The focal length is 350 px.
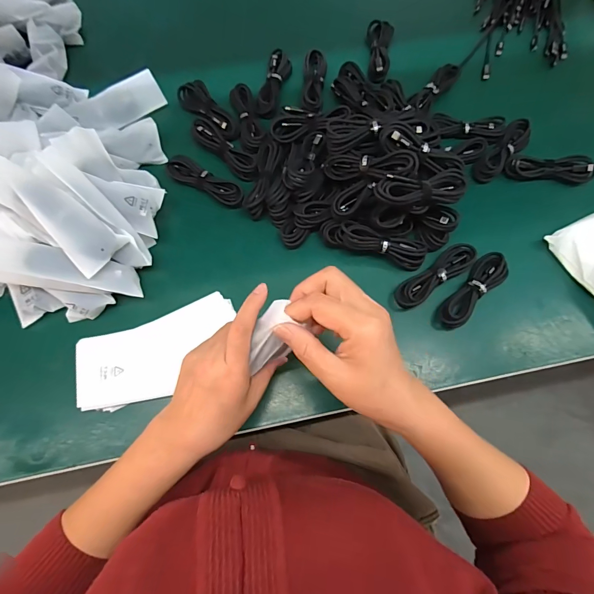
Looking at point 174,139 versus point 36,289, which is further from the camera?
point 174,139

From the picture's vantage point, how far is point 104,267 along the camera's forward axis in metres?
0.400

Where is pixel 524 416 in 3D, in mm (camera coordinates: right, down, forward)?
(755, 397, 1171)

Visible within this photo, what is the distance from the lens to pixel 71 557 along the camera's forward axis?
0.271 meters

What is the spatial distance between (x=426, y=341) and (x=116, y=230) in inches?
15.08

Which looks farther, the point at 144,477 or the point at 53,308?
the point at 53,308

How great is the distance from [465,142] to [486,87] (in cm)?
12.9

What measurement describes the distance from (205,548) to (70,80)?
25.48 inches

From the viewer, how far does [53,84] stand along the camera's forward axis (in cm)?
48.4

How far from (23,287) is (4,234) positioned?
6.1 centimetres

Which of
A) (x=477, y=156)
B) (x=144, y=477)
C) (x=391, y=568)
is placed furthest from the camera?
(x=477, y=156)

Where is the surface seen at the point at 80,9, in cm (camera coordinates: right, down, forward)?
(-33.2, -44.1, 54.3)

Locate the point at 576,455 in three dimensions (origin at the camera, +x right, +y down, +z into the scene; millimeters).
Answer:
(920, 519, 1159)

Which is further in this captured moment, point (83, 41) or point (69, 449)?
point (83, 41)

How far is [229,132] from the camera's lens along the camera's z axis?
1.598ft

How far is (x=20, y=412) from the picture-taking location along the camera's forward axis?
1.302ft

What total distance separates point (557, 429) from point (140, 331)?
53.23 inches

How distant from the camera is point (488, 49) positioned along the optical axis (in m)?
0.555

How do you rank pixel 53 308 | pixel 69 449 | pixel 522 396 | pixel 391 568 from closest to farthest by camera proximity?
pixel 391 568
pixel 69 449
pixel 53 308
pixel 522 396

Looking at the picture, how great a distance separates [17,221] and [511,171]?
609 millimetres

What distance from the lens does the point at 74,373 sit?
0.393m

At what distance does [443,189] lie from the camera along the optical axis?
1.332 ft

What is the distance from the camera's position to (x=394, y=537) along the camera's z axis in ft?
0.750
